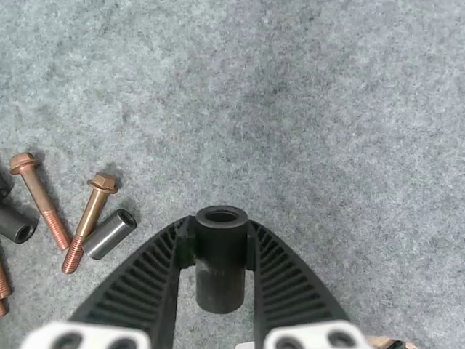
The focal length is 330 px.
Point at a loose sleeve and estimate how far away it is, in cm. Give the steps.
Pixel: (110, 233)
Edge pixels: (100, 225), (117, 244)
Apparent size = sqrt((117 - 100)^2 + (244 - 225)^2) = 25 px
True size ≈ 1.7 cm
Distance from the camera = focal length * true size / apparent size = 330 * 1.7 / 25 = 22.4 cm
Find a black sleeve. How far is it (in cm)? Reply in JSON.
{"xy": [219, 254], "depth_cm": 12.1}
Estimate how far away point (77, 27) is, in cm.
24.6
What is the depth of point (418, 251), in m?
0.20
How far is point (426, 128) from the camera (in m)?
0.21
